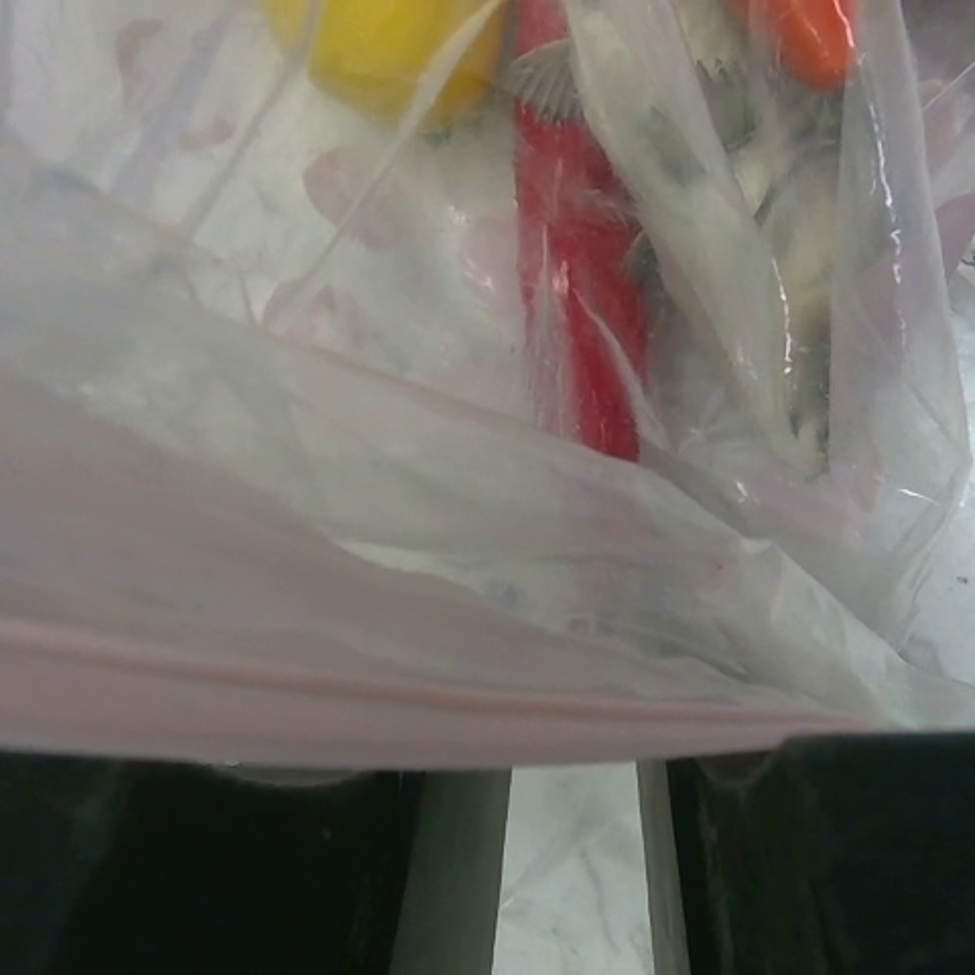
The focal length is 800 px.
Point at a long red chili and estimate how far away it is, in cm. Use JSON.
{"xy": [579, 228], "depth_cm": 16.9}
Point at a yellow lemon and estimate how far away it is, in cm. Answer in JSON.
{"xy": [370, 51], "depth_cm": 17.8}
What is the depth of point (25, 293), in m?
0.221
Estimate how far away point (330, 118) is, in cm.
20.2
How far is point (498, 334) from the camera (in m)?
0.197
